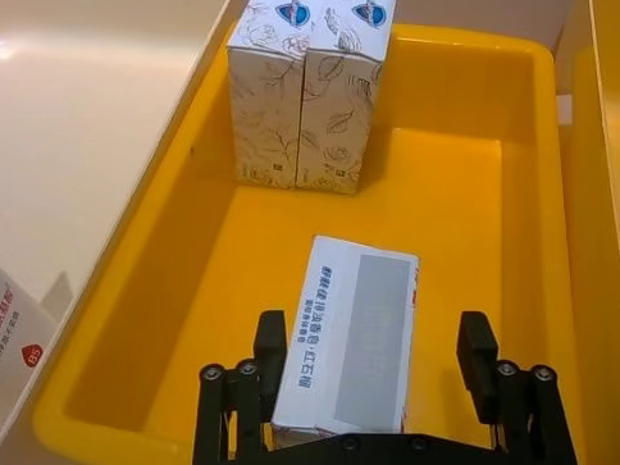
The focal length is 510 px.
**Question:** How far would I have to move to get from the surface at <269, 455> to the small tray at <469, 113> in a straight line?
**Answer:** 24.7 centimeters

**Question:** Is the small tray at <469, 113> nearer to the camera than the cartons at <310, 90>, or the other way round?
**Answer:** the cartons

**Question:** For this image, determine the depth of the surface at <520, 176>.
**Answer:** 25.5 centimeters

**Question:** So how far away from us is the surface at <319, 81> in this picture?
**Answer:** 23.2 centimeters

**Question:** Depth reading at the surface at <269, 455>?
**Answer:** 12.0 centimeters

